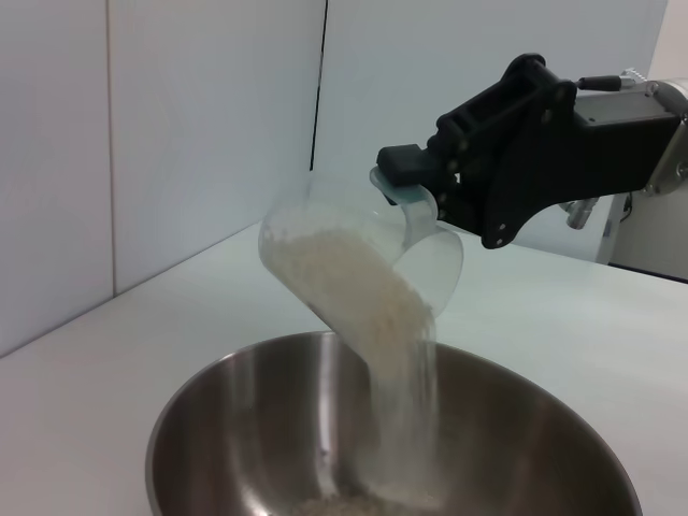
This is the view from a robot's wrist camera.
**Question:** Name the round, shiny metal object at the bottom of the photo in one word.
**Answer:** Bowl

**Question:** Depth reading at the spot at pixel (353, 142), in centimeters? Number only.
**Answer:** 90.3

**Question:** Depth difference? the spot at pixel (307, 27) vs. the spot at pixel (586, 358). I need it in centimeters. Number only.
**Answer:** 23.2

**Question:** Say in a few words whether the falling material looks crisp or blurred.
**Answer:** Blurred by motion

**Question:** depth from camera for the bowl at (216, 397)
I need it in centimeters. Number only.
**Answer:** 34.5

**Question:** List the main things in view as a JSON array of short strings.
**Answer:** ["robot arm", "black gripper", "clear cup", "pale grains", "metal bowl", "white tabletop", "pale panelled wall"]

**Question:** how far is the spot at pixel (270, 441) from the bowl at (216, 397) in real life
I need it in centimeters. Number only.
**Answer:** 5.0

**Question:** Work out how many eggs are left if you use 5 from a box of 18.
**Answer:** 13 eggs

